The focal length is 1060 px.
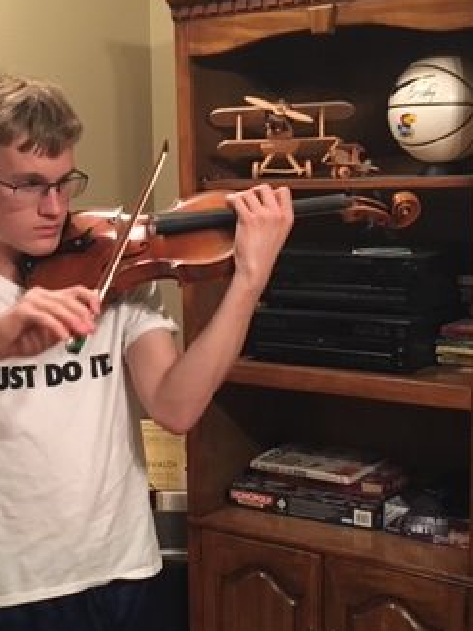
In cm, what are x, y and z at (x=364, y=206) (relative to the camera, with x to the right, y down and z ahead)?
(22, -19, 184)

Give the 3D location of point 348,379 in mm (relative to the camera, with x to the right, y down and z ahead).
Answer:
(237, 137, 2246)

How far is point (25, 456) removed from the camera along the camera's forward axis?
150 centimetres

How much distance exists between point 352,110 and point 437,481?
89 centimetres

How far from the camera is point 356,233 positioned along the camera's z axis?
264 centimetres

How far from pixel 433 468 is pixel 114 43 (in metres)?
1.42

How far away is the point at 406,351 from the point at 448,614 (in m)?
0.54

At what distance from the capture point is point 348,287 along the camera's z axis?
2.27 meters

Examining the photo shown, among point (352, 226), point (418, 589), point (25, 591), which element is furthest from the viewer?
point (352, 226)

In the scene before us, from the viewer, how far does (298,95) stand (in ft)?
8.77

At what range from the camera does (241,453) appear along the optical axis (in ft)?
8.55

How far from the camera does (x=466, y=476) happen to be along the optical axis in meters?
2.52

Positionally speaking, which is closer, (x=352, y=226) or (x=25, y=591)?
(x=25, y=591)

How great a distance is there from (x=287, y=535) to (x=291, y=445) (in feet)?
1.19

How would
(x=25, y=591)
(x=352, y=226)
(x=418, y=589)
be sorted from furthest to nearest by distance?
(x=352, y=226), (x=418, y=589), (x=25, y=591)

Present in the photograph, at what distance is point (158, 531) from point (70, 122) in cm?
143

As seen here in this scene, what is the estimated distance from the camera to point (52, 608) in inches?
59.3

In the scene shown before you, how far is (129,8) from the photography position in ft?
9.69

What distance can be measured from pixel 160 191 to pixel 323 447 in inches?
35.7

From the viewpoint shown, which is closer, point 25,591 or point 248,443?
point 25,591

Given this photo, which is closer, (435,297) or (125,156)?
(435,297)

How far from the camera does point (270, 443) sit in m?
2.72

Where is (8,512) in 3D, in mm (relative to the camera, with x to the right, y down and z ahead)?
(-329, 285, 1499)
